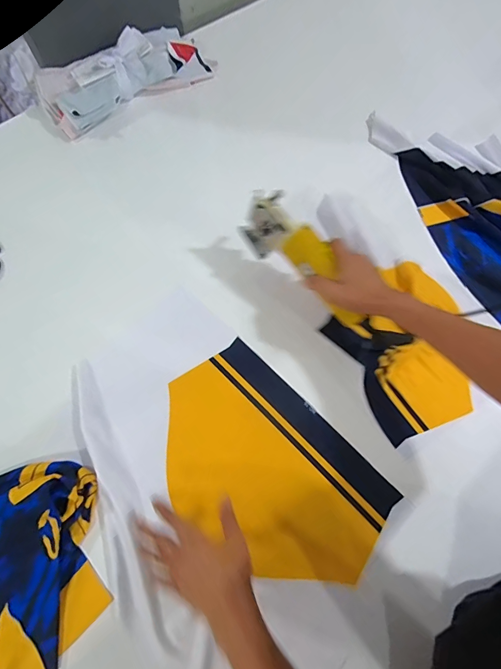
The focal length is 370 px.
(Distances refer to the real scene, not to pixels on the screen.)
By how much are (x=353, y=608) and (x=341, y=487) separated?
14.6 cm

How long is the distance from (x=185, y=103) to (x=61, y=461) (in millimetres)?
750

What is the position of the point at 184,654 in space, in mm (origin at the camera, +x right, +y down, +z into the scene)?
(-84, 403, 458)

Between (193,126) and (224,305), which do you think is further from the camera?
(193,126)

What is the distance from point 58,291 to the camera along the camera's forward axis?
688 mm

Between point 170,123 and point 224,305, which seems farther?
point 170,123

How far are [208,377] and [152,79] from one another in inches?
25.22

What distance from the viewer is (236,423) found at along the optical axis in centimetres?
56.8

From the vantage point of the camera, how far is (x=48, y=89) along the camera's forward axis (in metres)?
0.75

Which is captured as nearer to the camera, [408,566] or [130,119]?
[408,566]

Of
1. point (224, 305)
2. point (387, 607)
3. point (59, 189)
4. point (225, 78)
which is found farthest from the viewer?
point (225, 78)

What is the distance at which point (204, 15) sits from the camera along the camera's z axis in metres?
0.99

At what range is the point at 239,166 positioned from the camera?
78.9cm

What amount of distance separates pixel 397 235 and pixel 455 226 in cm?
10.1

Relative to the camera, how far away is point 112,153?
766 millimetres

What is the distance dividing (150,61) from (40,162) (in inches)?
12.13

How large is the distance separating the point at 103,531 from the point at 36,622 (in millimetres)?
125

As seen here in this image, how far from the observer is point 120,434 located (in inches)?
22.10

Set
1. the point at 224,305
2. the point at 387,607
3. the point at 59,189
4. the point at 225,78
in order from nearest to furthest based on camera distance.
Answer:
the point at 387,607 < the point at 224,305 < the point at 59,189 < the point at 225,78

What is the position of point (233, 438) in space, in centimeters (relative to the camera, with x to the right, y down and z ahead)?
(-2.6, 15.9, 56.1)

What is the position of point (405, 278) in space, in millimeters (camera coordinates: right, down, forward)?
(261, -93, 625)

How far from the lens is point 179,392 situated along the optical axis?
583 millimetres

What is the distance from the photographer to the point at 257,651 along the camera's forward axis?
0.35 metres
